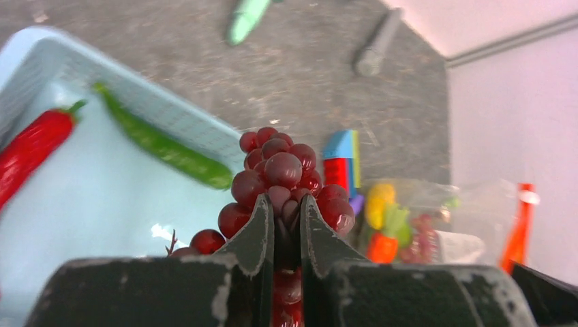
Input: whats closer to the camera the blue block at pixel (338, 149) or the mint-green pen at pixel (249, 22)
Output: mint-green pen
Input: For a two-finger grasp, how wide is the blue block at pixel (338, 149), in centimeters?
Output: 4.2
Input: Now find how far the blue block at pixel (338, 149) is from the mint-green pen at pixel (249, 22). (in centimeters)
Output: 22.0
